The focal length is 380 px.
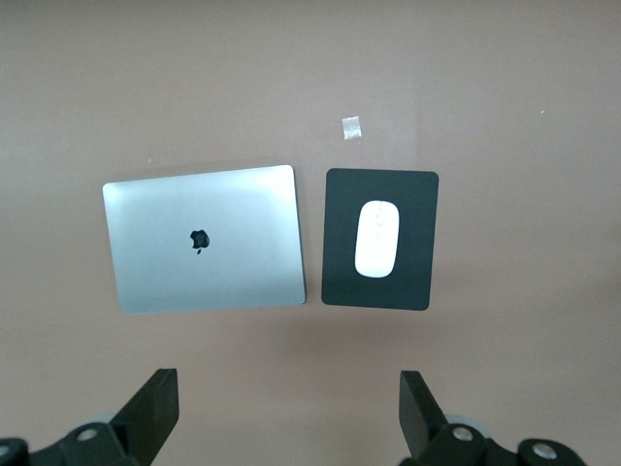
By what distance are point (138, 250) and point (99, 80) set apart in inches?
10.53

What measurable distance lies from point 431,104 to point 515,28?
5.76 inches

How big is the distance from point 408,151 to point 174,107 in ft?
1.16

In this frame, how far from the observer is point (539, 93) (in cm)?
51.3

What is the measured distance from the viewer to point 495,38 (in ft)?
1.67

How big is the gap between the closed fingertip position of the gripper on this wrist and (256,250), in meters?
0.41

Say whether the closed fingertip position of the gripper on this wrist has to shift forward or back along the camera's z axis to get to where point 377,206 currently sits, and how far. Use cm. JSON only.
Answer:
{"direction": "forward", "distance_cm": 38.6}

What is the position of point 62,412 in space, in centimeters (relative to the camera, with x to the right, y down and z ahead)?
(-43.7, 30.4, 64.9)

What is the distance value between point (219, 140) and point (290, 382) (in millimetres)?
393

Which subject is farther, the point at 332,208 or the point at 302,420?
the point at 302,420

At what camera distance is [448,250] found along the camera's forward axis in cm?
55.1

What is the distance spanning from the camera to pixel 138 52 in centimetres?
55.9

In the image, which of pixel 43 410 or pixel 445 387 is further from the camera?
pixel 43 410

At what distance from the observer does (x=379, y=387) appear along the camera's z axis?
58.7 centimetres

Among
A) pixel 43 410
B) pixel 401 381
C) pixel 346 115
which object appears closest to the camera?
pixel 401 381

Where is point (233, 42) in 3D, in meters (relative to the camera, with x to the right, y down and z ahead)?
(-0.117, -0.284, 0.544)

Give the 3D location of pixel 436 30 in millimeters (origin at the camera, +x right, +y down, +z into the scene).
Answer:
(169, -286, 516)

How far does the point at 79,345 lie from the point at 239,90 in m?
0.50

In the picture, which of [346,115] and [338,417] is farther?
[338,417]

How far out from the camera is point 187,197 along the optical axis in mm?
567

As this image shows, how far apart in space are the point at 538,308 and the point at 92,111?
73.6cm

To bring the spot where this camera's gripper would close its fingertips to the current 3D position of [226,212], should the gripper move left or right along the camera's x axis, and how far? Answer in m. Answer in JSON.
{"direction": "left", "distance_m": 0.120}

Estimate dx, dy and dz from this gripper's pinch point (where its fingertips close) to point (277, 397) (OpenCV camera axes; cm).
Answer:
(-4.7, 19.7, 44.1)

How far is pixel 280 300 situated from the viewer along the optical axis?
57.4cm

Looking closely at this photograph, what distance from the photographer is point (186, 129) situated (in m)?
0.57

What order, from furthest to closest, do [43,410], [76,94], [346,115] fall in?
[43,410] > [76,94] > [346,115]

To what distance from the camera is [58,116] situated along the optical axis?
0.58m
